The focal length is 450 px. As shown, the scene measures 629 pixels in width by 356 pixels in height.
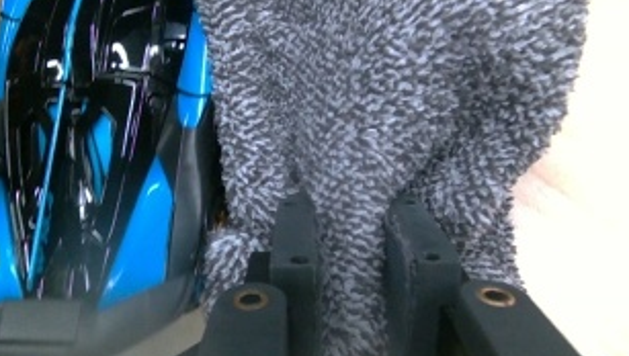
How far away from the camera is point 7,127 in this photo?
10.5 centimetres

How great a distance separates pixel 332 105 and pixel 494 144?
0.030 meters

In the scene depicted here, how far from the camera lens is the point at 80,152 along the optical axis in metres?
0.100

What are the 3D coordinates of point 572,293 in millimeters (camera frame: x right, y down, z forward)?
(68, 30, 116)

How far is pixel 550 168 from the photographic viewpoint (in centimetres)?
12.7

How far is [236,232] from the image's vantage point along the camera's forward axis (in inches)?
3.43

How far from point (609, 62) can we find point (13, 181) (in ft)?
0.547

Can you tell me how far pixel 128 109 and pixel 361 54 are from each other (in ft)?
0.184

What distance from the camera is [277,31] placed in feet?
0.300

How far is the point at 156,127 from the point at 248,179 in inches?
1.21

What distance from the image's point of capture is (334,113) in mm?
84

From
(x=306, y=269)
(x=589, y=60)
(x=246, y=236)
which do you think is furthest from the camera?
(x=589, y=60)

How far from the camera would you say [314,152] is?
3.39 inches

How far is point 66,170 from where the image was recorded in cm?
9.9

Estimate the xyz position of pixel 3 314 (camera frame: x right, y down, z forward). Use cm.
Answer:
(-6.4, 2.8, 8.9)

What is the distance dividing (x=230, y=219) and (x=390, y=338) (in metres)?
0.038

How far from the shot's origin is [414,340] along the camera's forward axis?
68mm

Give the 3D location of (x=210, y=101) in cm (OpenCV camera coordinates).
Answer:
(-2.6, -1.9, 11.3)

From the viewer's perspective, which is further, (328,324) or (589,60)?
(589,60)

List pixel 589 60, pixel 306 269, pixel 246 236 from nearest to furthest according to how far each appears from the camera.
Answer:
1. pixel 306 269
2. pixel 246 236
3. pixel 589 60

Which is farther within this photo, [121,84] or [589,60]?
[589,60]

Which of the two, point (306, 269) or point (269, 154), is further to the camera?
point (269, 154)
